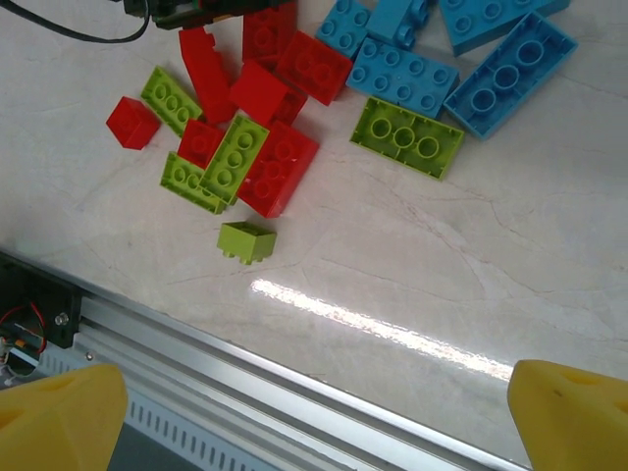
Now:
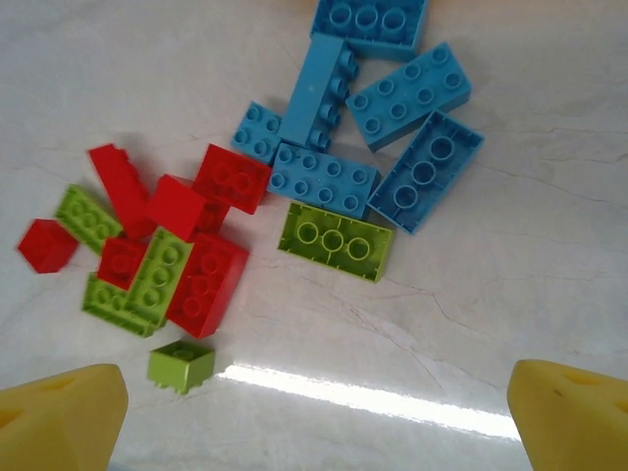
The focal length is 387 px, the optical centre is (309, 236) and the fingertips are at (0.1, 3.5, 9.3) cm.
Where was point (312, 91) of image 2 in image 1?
out of view
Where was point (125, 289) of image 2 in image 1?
[202, 168]
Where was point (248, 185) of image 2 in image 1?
[328, 77]
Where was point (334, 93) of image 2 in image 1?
out of view
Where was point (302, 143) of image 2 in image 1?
[389, 38]
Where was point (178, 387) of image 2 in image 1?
[243, 257]
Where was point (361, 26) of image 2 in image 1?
out of view
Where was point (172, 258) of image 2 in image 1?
[247, 143]
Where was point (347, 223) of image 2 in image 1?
[421, 121]
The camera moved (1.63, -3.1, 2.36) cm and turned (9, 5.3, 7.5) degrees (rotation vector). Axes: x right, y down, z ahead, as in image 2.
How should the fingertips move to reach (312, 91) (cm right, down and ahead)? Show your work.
Match in image 1: out of view, so can't triangulate
Depth ~ 22.2 cm
Right of the camera = (x - centre x) * depth / focal length = (312 - 309) * 22.2 / 387 = 0.2 cm
Down from the camera = (y - centre y) * depth / focal length = (91 - 236) * 22.2 / 387 = -8.3 cm
Offset = (right, down, depth) - fingertips = (0.2, -8.3, 22.2) - (0.1, 3.5, 9.3) = (0.1, -11.8, 12.9) cm
Would the fingertips close on that exact spot? no
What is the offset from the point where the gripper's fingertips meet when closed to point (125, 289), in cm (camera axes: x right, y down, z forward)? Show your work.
Match in image 1: (202, 168)
Lens distortion: small
Corrected for the turn = (202, 168) rotated by (-9, -5.3, -7.5) degrees = (160, 245)
Disparity in y = 245 - 289 = -44 px
Pixels from centre = 245 - 236 = 9 px
Depth = (focal length * move down - pixels from centre * move ahead) / disparity = (387 * (-3.1) - 9 * 2.36) / (-44) = (-1199.7 - 21.24) / (-44) = -1220.94 / (-44) = 27.7 cm
Right of the camera = (x - centre x) * depth / focal length = (125 - 309) * 27.7 / 387 = -13.2 cm
Down from the camera = (y - centre y) * depth / focal length = (289 - 236) * 27.7 / 387 = 3.8 cm
Offset = (right, down, depth) - fingertips = (-13.2, 3.8, 27.7) - (0.1, 3.5, 9.3) = (-13.3, 0.3, 18.4) cm
Would the fingertips close on that exact spot? no
